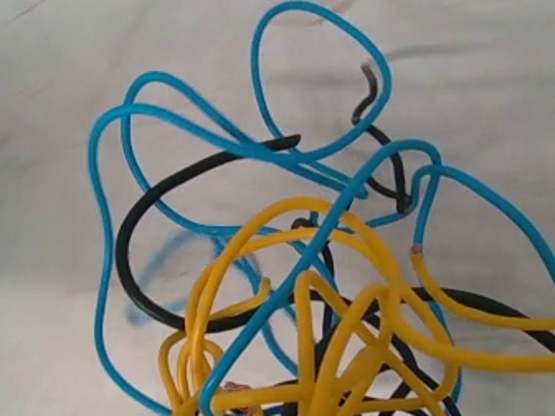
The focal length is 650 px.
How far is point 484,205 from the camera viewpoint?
0.463 feet

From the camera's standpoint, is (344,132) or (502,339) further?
(344,132)

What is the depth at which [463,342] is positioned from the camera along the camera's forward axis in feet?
0.473

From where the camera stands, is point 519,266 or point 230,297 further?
point 230,297

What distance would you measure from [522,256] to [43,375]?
0.185m

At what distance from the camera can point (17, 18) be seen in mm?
237

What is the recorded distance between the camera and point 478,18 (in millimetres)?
141

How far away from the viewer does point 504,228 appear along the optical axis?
0.139 m

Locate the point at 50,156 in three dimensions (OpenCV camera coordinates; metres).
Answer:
(-0.079, -0.018, 0.231)

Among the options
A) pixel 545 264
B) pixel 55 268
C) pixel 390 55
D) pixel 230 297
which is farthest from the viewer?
pixel 55 268

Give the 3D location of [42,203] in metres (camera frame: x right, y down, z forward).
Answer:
(-0.085, -0.001, 0.235)

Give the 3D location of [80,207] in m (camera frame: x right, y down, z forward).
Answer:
(-0.067, 0.000, 0.223)

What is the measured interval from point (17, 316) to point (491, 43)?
0.198 metres

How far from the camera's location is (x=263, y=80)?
0.573 ft

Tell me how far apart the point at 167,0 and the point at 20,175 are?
0.093 m

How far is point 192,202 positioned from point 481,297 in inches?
3.51

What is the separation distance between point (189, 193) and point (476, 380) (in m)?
0.097

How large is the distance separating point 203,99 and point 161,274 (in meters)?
0.055

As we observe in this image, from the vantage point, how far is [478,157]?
14.2 centimetres

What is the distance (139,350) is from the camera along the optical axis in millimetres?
210

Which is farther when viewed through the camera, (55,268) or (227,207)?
(55,268)

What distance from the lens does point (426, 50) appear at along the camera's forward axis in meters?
0.148

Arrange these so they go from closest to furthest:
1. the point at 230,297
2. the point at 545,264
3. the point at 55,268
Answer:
the point at 545,264
the point at 230,297
the point at 55,268
